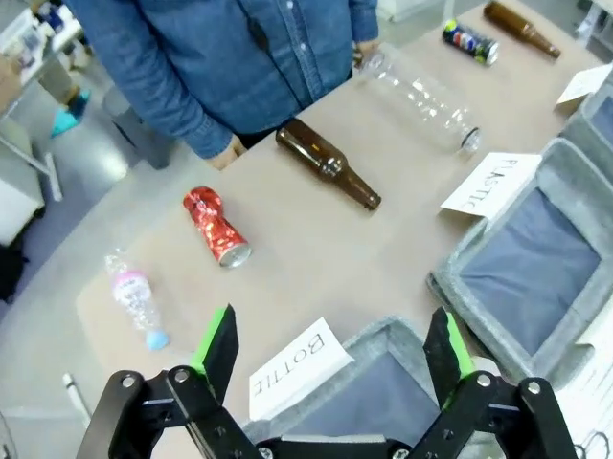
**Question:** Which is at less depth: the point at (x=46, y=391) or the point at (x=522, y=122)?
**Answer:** The point at (x=522, y=122)

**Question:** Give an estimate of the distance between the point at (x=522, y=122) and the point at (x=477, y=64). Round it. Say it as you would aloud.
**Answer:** Fifteen centimetres

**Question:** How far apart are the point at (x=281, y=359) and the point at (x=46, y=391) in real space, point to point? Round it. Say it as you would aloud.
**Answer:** Two hundred six centimetres

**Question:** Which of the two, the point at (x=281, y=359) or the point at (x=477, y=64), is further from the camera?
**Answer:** The point at (x=477, y=64)

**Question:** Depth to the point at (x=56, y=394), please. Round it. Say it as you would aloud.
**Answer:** One hundred fifty centimetres

